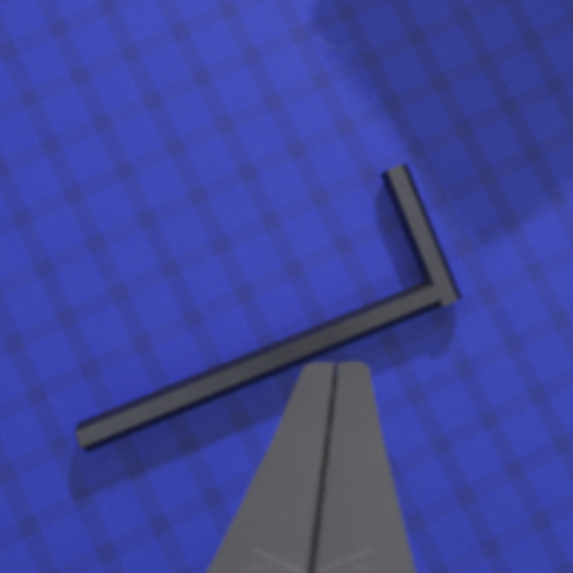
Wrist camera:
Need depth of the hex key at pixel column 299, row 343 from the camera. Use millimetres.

142 millimetres from the camera.

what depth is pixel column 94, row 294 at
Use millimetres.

Maybe 150 millimetres.

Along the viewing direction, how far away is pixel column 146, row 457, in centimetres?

It's roughly 14.8 centimetres from the lens.

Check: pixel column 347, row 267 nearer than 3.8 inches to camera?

nope

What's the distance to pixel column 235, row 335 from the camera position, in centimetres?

Depth: 14.8 centimetres.

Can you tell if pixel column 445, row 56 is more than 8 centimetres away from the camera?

yep

